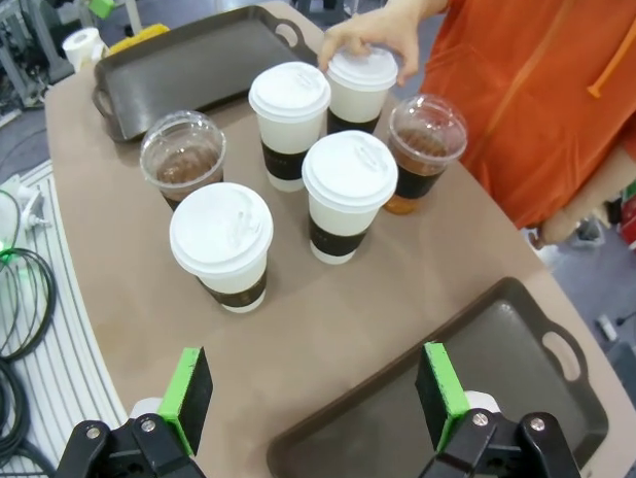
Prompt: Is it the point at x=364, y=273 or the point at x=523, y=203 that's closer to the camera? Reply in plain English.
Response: The closer one is the point at x=364, y=273.

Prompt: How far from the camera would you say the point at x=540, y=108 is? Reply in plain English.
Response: About 46.1 centimetres.

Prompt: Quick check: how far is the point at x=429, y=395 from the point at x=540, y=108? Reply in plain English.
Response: Just about 51.6 centimetres.

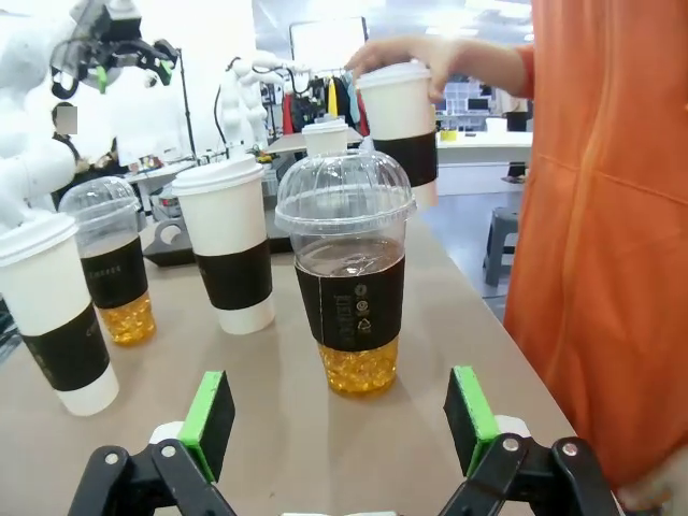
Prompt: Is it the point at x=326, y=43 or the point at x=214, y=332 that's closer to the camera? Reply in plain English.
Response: The closer one is the point at x=214, y=332.

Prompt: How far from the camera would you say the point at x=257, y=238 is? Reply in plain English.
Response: About 36.0 centimetres.

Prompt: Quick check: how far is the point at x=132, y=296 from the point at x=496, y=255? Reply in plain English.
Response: Just about 215.6 centimetres.

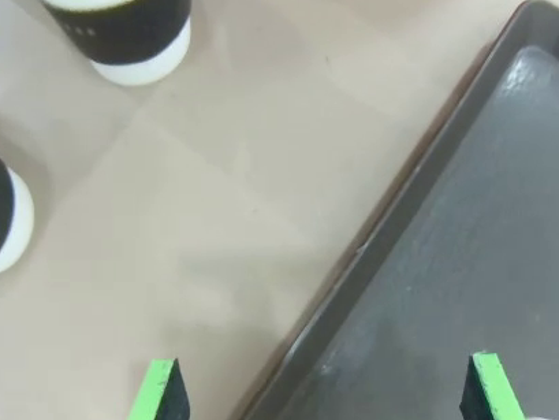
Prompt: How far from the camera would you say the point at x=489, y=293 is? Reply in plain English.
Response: About 25.7 centimetres.

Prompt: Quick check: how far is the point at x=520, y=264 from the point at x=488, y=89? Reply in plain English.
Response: Just about 10.6 centimetres.

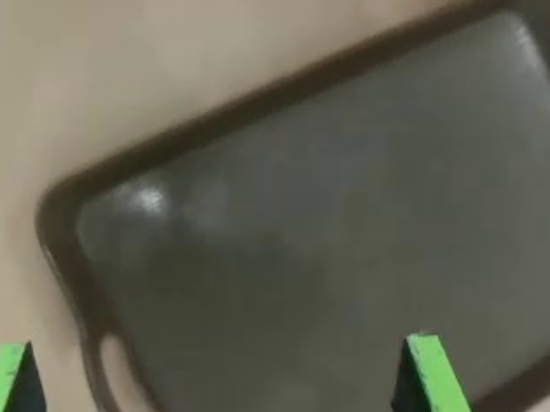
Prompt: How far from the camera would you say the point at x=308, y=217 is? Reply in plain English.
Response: About 41.1 centimetres.

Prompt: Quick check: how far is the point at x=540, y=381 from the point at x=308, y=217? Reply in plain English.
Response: Just about 22.1 centimetres.

